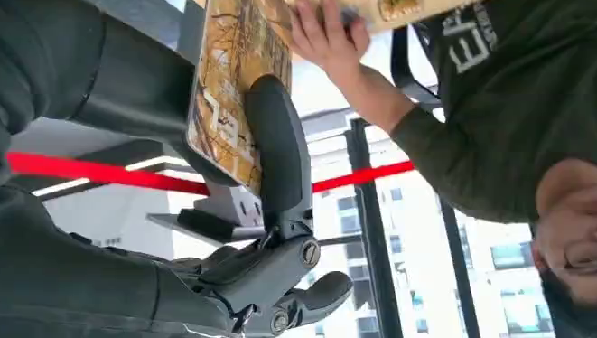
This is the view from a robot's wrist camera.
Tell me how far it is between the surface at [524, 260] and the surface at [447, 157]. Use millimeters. 2996 mm.
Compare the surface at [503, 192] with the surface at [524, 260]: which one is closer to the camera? The surface at [503, 192].
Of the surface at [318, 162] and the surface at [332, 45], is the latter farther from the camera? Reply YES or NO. NO.
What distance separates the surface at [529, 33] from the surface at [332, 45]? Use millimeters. 478 mm.
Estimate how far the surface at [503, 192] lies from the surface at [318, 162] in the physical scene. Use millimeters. 3348 mm.
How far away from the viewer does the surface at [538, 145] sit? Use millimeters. 764 mm.
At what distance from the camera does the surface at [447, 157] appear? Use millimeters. 812 mm.
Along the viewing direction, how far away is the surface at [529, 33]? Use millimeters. 799 mm.
